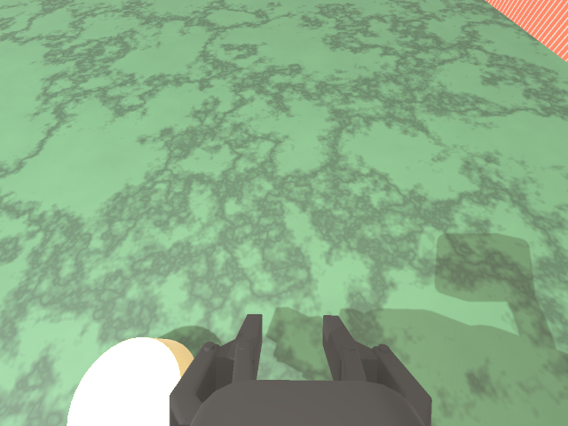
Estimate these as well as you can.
- What's the range from the camera to pixel [383, 262]?
- 17.5 centimetres, roughly.
- What's the range from the camera to pixel [147, 163]?
- 23.3 centimetres, roughly.
- What's the range from the camera to the cylinder near [130, 384]?
- 12.0 centimetres, roughly.
- What's the range from the camera to pixel [528, 139]?
- 23.2 centimetres, roughly.
- What's the range from the camera to pixel [4, 364]?
- 14.9 centimetres, roughly.
- What's the range from the camera to pixel [288, 76]?
- 30.2 centimetres, roughly.
